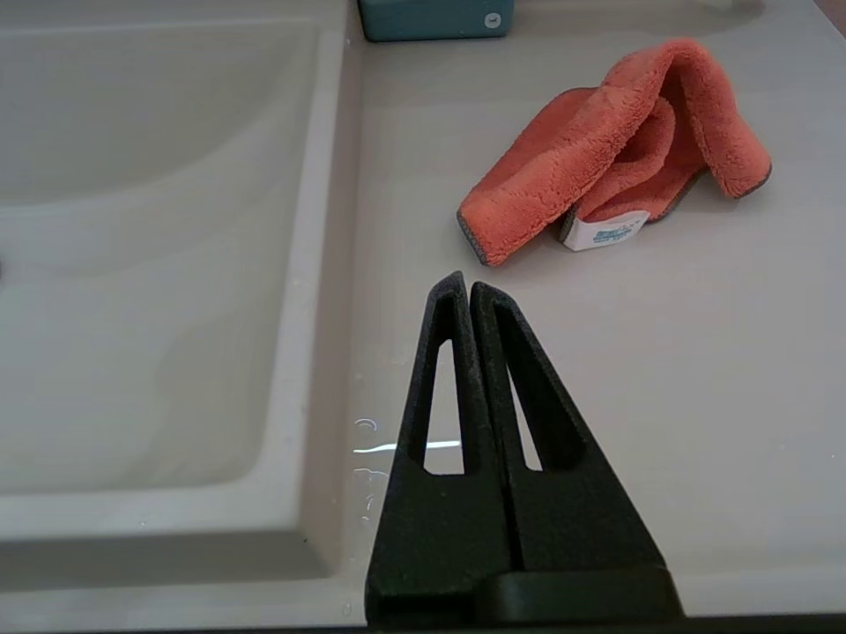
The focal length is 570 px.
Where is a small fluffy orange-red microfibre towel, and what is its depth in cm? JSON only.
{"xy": [608, 157], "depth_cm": 28.6}
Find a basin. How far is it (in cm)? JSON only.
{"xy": [107, 419], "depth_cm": 30.3}
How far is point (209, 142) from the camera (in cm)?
42.7
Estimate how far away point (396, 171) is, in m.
0.382
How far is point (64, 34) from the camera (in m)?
0.404
